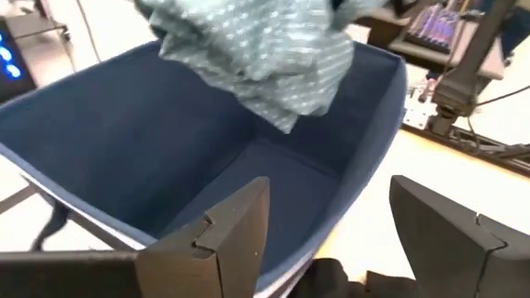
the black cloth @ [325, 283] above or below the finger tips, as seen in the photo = Below
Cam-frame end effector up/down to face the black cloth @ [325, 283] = Down
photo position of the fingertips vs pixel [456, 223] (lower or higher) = Higher
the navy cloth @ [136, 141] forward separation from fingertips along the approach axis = 26 centimetres
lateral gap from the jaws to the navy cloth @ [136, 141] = Left 22 centimetres
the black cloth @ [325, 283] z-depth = 36 centimetres
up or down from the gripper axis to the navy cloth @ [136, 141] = Down
